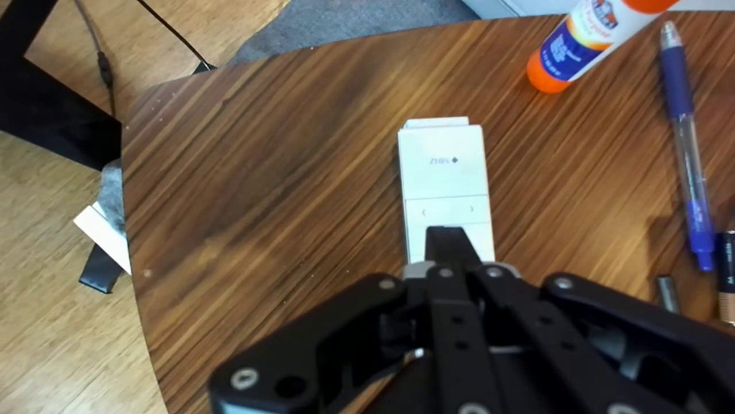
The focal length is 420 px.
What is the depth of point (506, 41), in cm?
24.0
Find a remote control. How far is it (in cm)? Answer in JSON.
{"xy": [445, 183], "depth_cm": 21.2}
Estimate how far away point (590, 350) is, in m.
0.087
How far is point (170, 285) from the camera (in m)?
0.213
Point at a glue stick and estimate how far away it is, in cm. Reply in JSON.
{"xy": [573, 48], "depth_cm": 19.5}
